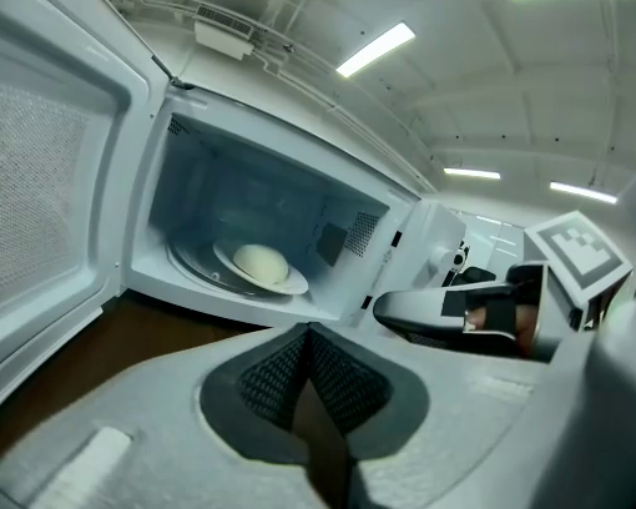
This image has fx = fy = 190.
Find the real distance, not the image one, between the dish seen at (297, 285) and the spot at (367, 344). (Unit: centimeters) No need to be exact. Measured in 3D, the distance from the dish seen at (297, 285) to the spot at (367, 344) is 21 cm.
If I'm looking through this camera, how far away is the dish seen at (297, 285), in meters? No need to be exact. From where the picture was taken, the dish seen at (297, 285) is about 0.29 m away.
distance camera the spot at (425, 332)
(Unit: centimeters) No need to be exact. The estimated depth of the spot at (425, 332) from the camera is 11 cm.
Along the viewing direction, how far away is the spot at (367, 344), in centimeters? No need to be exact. Seen from the camera, the spot at (367, 344) lies at a depth of 9 cm.
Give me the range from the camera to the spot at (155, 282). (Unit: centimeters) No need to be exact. Measured from the camera, the spot at (155, 282) is 18 cm away.
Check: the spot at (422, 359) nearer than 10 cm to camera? Yes
